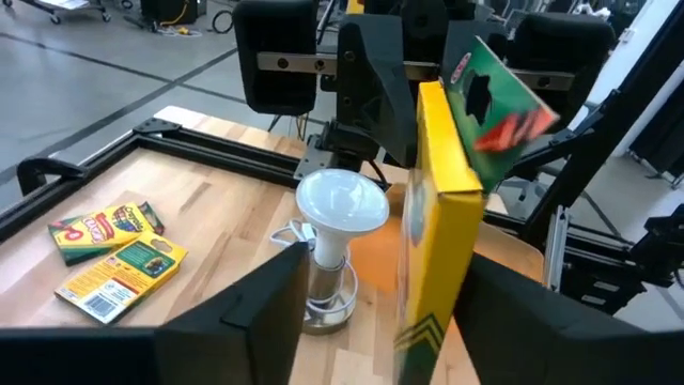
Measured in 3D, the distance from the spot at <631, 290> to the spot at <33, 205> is 37.6 inches.
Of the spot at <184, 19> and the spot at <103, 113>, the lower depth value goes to the spot at <103, 113>.
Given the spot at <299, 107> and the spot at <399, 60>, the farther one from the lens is the spot at <299, 107>.
